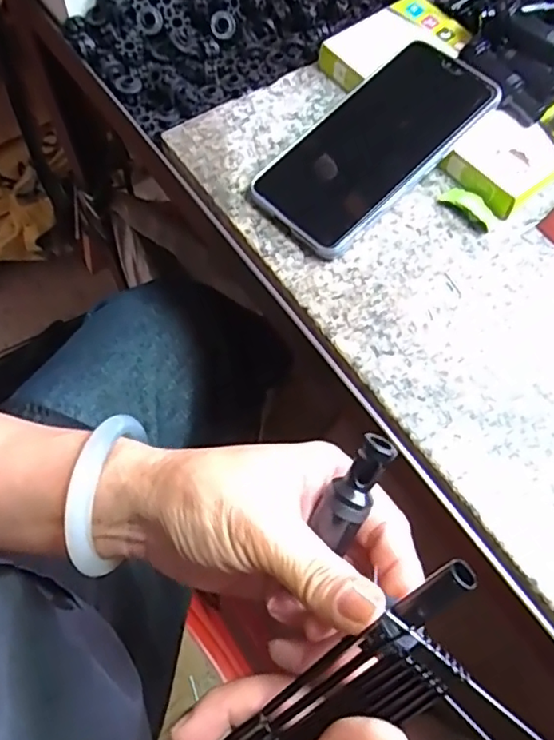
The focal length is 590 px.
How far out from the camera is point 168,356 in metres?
0.46

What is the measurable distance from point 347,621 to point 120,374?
301 mm

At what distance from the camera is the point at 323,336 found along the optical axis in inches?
13.06

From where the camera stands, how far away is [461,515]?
11.54 inches

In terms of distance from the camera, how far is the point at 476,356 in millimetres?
325

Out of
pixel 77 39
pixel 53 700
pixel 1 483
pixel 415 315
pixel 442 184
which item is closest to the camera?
pixel 1 483

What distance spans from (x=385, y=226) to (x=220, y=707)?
0.27 meters

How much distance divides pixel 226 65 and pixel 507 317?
11.28 inches

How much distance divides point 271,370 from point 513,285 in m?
0.23

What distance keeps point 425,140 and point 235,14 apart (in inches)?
8.18

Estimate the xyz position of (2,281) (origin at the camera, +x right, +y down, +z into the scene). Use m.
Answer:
(-0.588, -0.189, 1.255)

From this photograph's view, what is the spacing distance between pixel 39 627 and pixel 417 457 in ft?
0.69

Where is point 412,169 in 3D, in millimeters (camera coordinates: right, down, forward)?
(82, -121, 353)

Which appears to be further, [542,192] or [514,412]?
[542,192]

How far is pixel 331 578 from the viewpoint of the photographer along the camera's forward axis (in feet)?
0.66

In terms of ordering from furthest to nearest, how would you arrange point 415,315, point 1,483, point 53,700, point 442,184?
point 442,184 > point 415,315 > point 53,700 > point 1,483

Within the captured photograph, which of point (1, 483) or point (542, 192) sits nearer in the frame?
point (1, 483)

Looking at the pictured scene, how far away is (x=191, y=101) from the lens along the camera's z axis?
1.394 feet

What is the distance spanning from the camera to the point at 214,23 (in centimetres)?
44.5

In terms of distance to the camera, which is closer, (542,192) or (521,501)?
(521,501)

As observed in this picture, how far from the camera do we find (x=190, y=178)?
38.5 cm

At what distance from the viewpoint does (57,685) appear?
11.55 inches

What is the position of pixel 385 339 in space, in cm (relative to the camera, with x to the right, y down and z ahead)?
(6.1, -1.7, 32.9)
